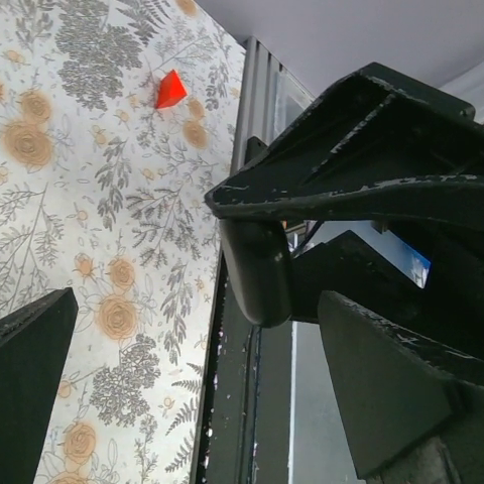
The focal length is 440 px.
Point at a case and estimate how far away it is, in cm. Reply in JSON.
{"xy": [255, 267], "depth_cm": 17.2}
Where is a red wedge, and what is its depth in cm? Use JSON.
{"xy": [170, 89], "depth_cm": 49.9}
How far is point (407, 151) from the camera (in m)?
0.157
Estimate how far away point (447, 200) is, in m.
0.133
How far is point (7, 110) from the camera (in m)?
0.374
